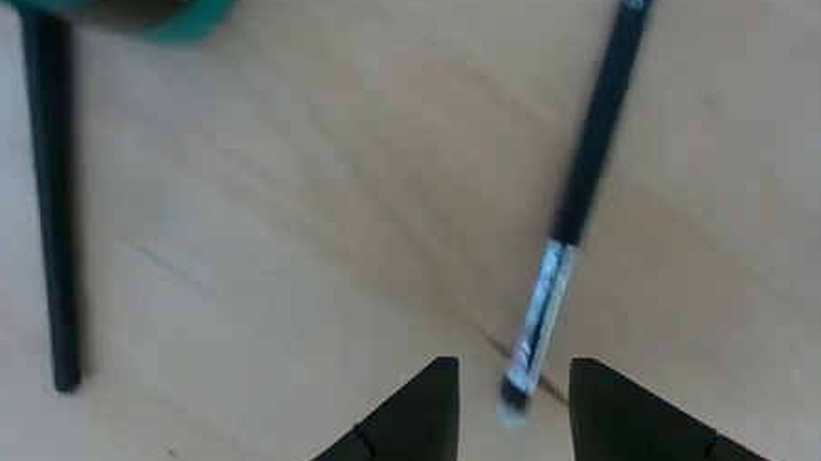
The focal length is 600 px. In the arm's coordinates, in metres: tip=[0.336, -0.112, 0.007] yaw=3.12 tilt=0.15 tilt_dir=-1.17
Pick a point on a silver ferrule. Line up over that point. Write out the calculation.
Silver ferrule: pixel (522, 373)
Going straight down, the gripper lands at: (510, 358)
Error right in the picture ≈ 0.002 m
Error up in the picture ≈ -0.003 m
Picture right, in the arm's axes = (cos(yaw), sin(yaw)) = (cos(3.12), sin(3.12)) = (-1.000, 0.022)
Picture up, in the arm's axes = (-sin(yaw), cos(yaw)) = (-0.022, -1.000)
Move = error right × picture right + error up × picture up = 0.002 × (-1.000, 0.022) + (-0.003) × (-0.022, -1.000) = (-0.002, 0.003) m
Target = tip + move = (0.336, -0.112) + (-0.002, 0.003) = (0.334, -0.109) m
Length of the move = √((-0.002)² + 0.003²) = 0.004 m
Lined up already (within 0.02 m)? 0.004 < 0.02, so yes
